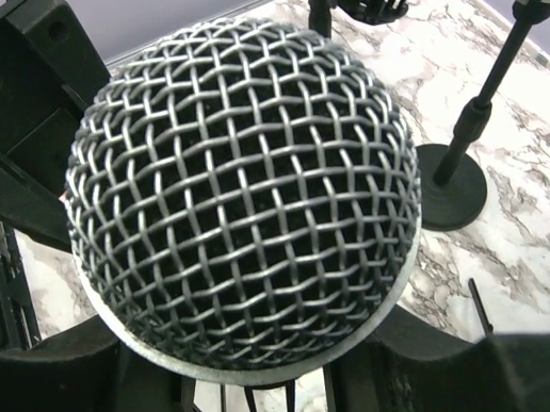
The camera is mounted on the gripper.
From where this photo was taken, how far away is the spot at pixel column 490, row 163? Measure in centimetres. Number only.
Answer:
49.7
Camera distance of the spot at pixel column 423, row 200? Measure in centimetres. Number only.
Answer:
46.5
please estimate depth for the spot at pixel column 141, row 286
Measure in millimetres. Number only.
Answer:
65
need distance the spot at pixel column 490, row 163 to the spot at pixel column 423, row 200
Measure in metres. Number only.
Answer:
0.108
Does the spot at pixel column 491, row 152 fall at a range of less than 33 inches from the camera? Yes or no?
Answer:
yes
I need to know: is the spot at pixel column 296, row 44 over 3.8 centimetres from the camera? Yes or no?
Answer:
yes
